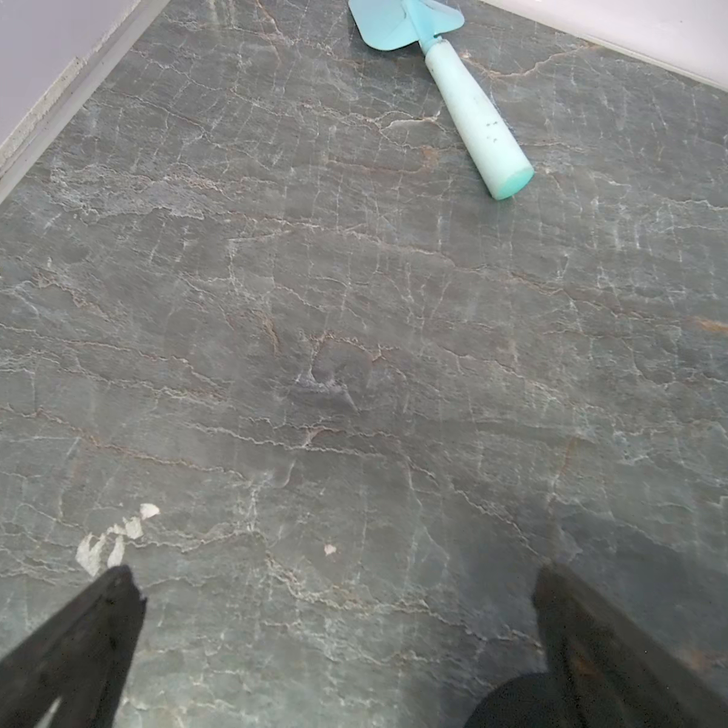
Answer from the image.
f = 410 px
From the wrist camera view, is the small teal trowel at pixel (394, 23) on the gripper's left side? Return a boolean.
false
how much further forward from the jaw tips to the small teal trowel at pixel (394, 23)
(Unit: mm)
275 millimeters
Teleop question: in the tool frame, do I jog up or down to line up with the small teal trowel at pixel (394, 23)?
up
